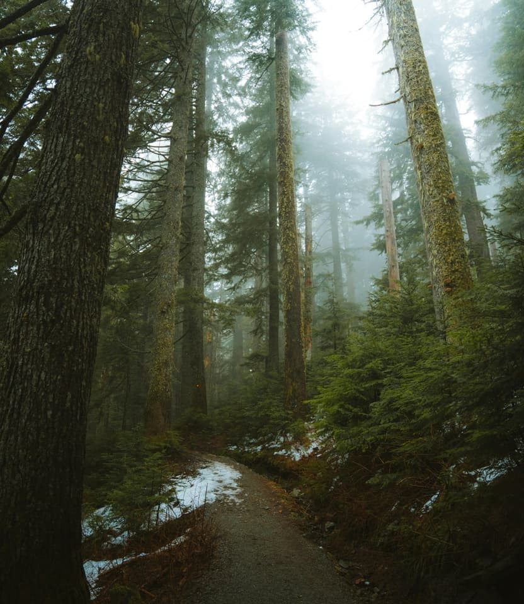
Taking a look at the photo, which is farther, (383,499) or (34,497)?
(383,499)

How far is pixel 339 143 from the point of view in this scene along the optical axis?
3534 cm

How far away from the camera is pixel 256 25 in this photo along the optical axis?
11820 millimetres

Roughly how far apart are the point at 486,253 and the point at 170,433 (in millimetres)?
14035

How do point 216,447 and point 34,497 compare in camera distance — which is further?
point 216,447

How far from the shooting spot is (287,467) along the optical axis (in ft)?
22.7

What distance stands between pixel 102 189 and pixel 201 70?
13.5 m

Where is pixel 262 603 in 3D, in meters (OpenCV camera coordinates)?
(0.00, 2.48, 2.80)

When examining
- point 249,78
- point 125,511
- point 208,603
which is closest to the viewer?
point 208,603

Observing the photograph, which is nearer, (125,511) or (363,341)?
(125,511)

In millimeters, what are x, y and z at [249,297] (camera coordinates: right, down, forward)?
(-601, -200, 16672)

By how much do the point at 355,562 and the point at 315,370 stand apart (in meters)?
9.00

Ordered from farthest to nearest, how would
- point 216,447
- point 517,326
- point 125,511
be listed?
point 216,447 → point 125,511 → point 517,326

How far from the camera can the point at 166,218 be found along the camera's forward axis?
385 inches

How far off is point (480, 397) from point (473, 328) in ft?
3.65

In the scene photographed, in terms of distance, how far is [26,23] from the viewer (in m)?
7.64

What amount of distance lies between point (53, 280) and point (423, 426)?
12.7ft

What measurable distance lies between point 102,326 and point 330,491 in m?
12.1

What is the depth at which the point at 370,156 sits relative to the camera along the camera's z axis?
41406 millimetres

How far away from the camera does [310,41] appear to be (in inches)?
536

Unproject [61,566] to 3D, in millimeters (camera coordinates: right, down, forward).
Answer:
(-1407, 1857, 2391)

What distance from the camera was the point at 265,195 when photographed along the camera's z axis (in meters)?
17.9

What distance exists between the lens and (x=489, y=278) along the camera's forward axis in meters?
3.19
